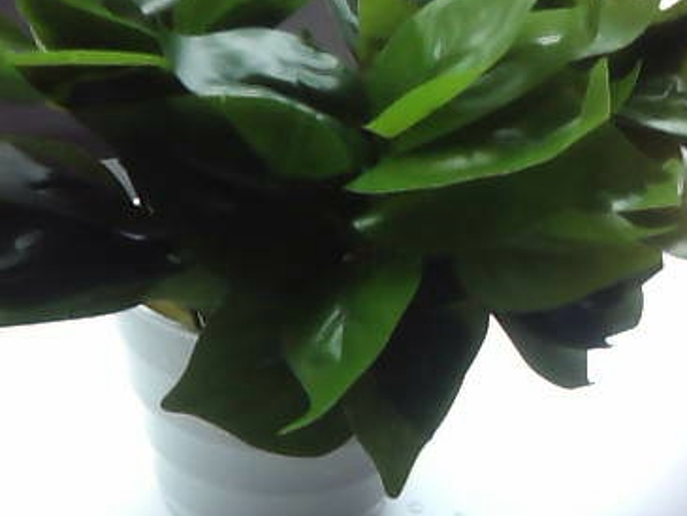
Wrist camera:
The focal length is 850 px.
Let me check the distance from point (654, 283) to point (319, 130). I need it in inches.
around 18.9 inches
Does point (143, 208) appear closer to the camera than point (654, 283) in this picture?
yep
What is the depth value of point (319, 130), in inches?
around 8.7 inches
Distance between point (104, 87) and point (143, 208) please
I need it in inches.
around 1.3 inches
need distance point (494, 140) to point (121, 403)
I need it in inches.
around 13.1 inches
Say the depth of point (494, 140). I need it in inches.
around 8.3 inches
